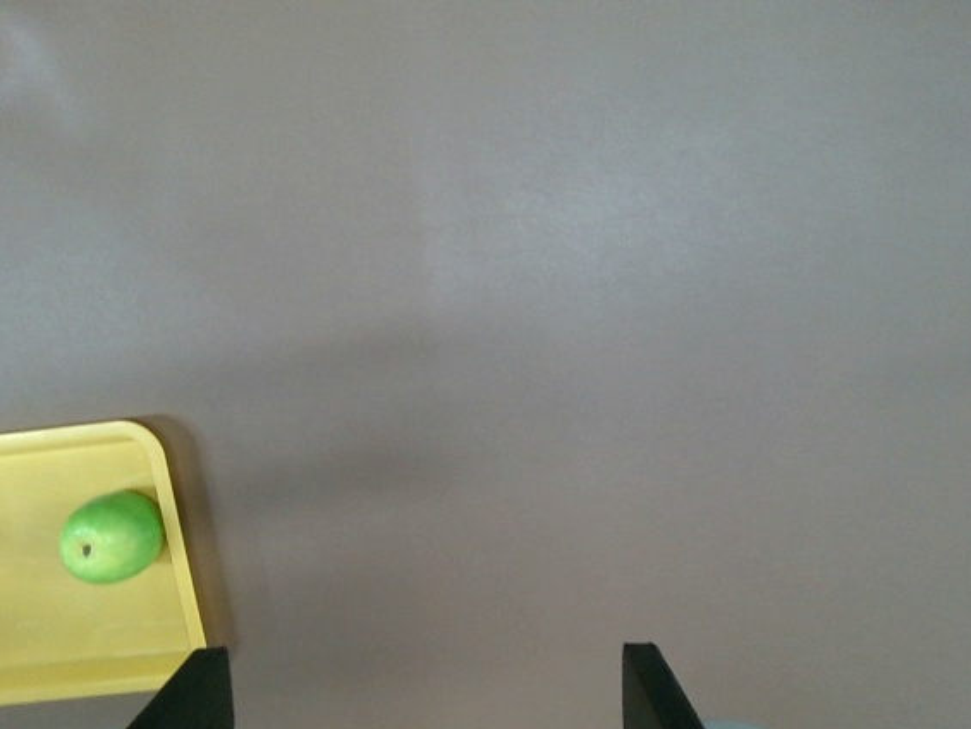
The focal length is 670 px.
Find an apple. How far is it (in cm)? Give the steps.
Pixel: (114, 533)
Opposite edges: (98, 497), (124, 577)
Span in pixels = √((124 - 98)² + (577 - 497)²) = 84 px
Actual span ≈ 7.4 cm
Depth = focal length · actual span / span in pixels = 670 · 7.4 / 84 = 59.0 cm
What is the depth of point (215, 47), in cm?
54.4
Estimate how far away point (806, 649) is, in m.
0.643
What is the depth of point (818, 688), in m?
0.652
